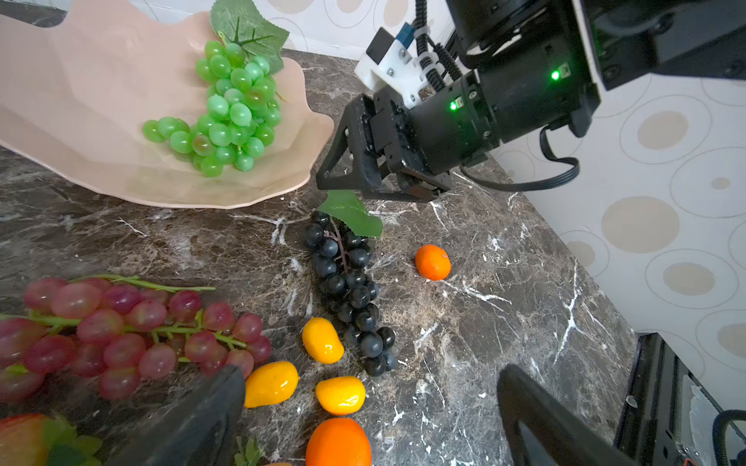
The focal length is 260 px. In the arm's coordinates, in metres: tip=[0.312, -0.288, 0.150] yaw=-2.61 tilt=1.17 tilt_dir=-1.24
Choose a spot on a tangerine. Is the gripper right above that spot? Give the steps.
Tangerine: pixel (337, 442)
Spot straight below the gripper: (288, 418)
Error right in the image ≈ 0.030 m
Error up in the image ≈ -0.016 m
Image right, in the arm's axes = (cos(yaw), sin(yaw)) = (cos(-2.61), sin(-2.61)) = (-0.862, -0.507)
Image up, in the arm's axes = (-sin(yaw), cos(yaw)) = (0.507, -0.862)
Move = error right × image right + error up × image up = 0.030 × (-0.862, -0.507) + (-0.016) × (0.507, -0.862) = (-0.034, -0.001) m
Goal = tip + move = (0.312, -0.288) + (-0.034, -0.001) = (0.278, -0.289) m
Distance to move = √((-0.034)² + (-0.001)²) = 0.034 m
Lined up (within 0.02 m)? 0.034 ≥ 0.02, so no
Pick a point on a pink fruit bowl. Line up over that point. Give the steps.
Pink fruit bowl: pixel (80, 133)
Spot straight below the gripper: (288, 418)
Error right in the image ≈ -0.202 m
Error up in the image ≈ 0.172 m
Image right, in the arm's axes = (cos(yaw), sin(yaw)) = (cos(-2.61), sin(-2.61)) = (-0.862, -0.507)
Image up, in the arm's axes = (-sin(yaw), cos(yaw)) = (0.507, -0.862)
Move = error right × image right + error up × image up = -0.202 × (-0.862, -0.507) + 0.172 × (0.507, -0.862) = (0.261, -0.046) m
Goal = tip + move = (0.312, -0.288) + (0.261, -0.046) = (0.573, -0.334) m
Distance to move = √(0.261² + (-0.046)²) = 0.265 m
Already lined up (within 0.02 m)? 0.265 ≥ 0.02, so no
